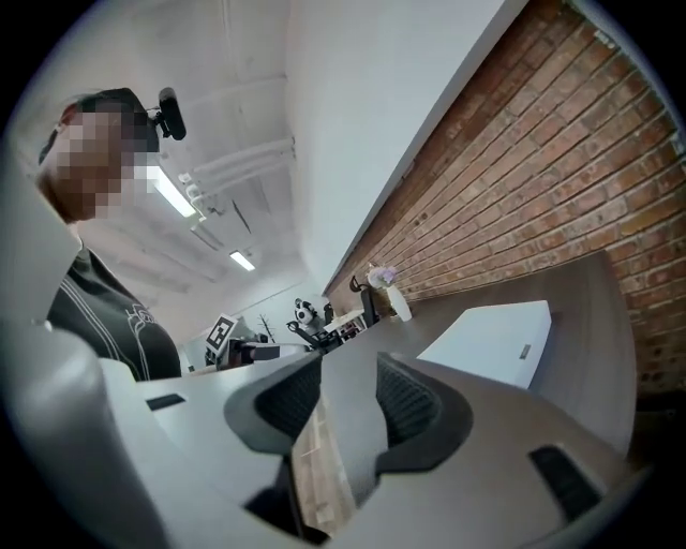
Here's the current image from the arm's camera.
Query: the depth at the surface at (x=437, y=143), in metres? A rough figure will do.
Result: Along the camera's viewing axis, the surface at (x=437, y=143) is 0.53 metres out.
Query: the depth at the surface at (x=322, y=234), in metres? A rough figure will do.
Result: Along the camera's viewing axis, the surface at (x=322, y=234) is 2.10 metres out.
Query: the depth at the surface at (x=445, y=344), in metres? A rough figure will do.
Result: Along the camera's viewing axis, the surface at (x=445, y=344) is 0.35 metres out.
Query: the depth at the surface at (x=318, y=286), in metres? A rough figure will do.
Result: Along the camera's viewing axis, the surface at (x=318, y=286) is 4.56 metres out.
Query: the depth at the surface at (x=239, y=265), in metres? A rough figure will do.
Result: Along the camera's viewing axis, the surface at (x=239, y=265) is 4.54 metres out.
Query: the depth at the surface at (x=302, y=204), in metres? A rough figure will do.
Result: Along the camera's viewing axis, the surface at (x=302, y=204) is 2.35 metres out.
